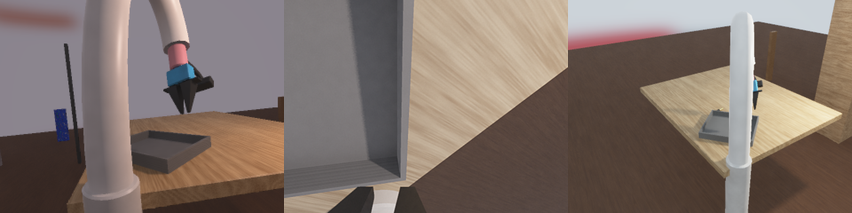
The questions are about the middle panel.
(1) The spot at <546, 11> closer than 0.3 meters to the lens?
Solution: Yes.
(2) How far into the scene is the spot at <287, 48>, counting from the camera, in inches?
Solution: 6.1 inches.
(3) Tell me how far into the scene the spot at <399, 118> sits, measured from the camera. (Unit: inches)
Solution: 7.8 inches.
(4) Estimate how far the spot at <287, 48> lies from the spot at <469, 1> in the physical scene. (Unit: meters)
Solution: 0.118 meters.
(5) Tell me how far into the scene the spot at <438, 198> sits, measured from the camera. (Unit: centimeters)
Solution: 170.4 centimeters.
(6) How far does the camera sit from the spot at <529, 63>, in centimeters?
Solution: 20.7 centimeters.
